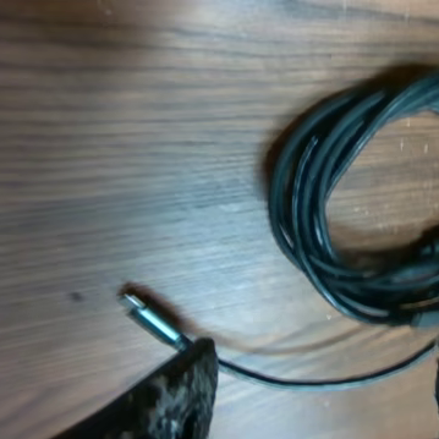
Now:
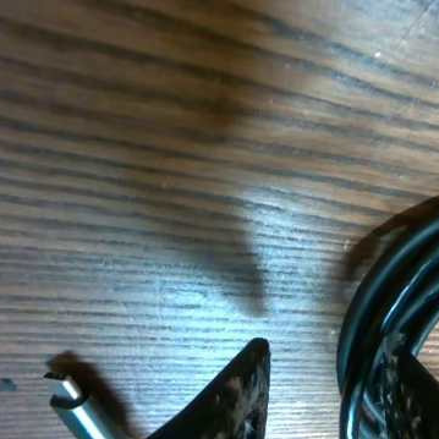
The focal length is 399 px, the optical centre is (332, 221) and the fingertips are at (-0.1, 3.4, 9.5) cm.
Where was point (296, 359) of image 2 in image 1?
[259, 245]
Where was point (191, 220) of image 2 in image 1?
[163, 161]
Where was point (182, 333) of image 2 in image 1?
[179, 240]
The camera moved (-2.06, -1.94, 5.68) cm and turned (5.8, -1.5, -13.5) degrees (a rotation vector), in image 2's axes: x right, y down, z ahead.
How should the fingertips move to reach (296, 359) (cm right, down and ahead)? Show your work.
Same point in image 1: (259, 245)
Lens distortion: small
Corrected for the turn = (259, 245) rotated by (-5.8, 1.5, 13.5) degrees = (261, 269)
Disparity in y = 269 - 359 = -90 px
Pixels from centre = 269 - 221 = 48 px
Depth = (focal length * move down - pixels from centre * move ahead) / disparity = (399 * (-1.94) - 48 * 5.68) / (-90) = (-774.06 - 272.64) / (-90) = -1046.7 / (-90) = 11.6 cm
Right of the camera = (x - centre x) * depth / focal length = (296 - 332) * 11.6 / 399 = -1.0 cm
Down from the camera = (y - centre y) * depth / focal length = (359 - 221) * 11.6 / 399 = 4.0 cm
From the fingertips = (right, down, depth) - fingertips = (-1.0, 4.0, 11.6) - (-0.1, 3.4, 9.5) = (-0.9, 0.6, 2.1) cm
Between the fingers? no
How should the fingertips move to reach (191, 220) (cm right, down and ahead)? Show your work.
Same point in image 1: (163, 161)
Lens distortion: small
Corrected for the turn = (163, 161) rotated by (-5.8, 1.5, 13.5) degrees = (191, 166)
Disparity in y = 166 - 220 = -54 px
Pixels from centre = 166 - 221 = -55 px
Depth = (focal length * move down - pixels from centre * move ahead) / disparity = (399 * (-1.94) - (-55) * 5.68) / (-54) = (-774.06 - (-312.4)) / (-54) = -461.66 / (-54) = 8.5 cm
Right of the camera = (x - centre x) * depth / focal length = (191 - 332) * 8.5 / 399 = -3.0 cm
Down from the camera = (y - centre y) * depth / focal length = (220 - 221) * 8.5 / 399 = 0.0 cm
From the fingertips = (right, down, depth) - fingertips = (-3.0, 0.0, 8.5) - (-0.1, 3.4, 9.5) = (-2.9, -3.4, -1.0) cm
Between the fingers? no
